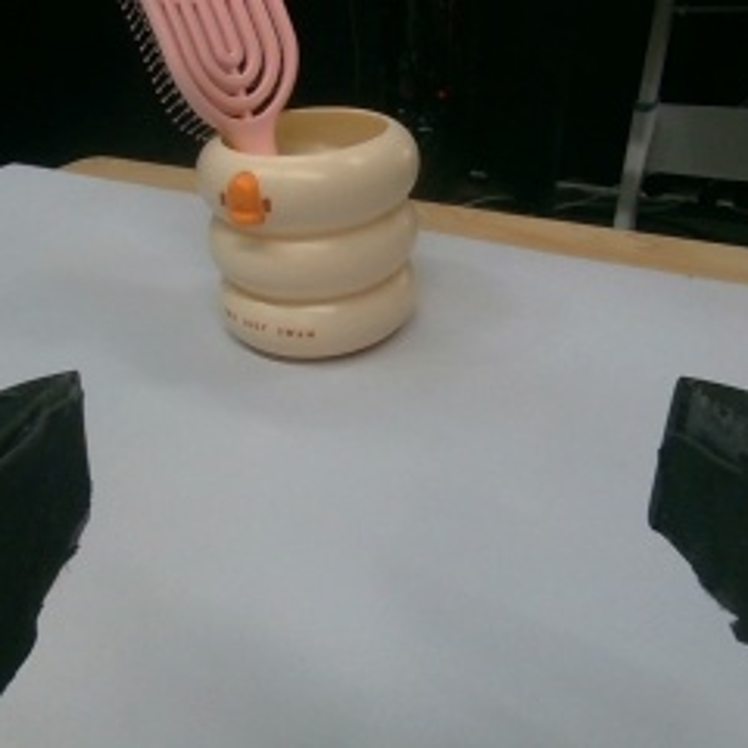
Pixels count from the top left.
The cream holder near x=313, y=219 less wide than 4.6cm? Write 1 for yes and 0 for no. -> 0
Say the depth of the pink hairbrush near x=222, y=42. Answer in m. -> around 0.292m
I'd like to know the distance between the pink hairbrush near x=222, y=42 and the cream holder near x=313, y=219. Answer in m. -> around 0.088m
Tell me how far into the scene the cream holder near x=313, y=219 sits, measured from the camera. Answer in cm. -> around 28.4cm
